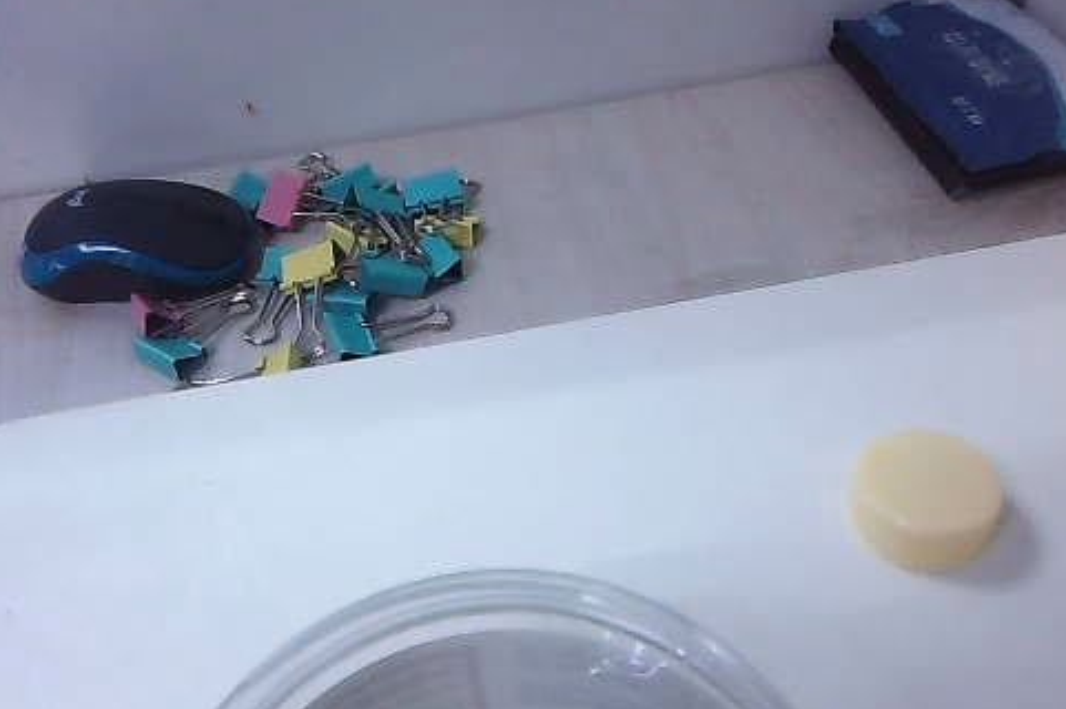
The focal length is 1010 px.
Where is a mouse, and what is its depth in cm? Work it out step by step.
Position in the image: (140, 240)
Edge pixels: (23, 241), (264, 241)
Size in pixels = 264 - 23 = 241 px
Actual size: about 9.9 cm
Depth = focal length * actual size / size in pixels = 1010 * 9.9 / 241 = 41.5 cm
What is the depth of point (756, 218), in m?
0.427
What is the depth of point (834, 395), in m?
0.273
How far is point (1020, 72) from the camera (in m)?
0.436
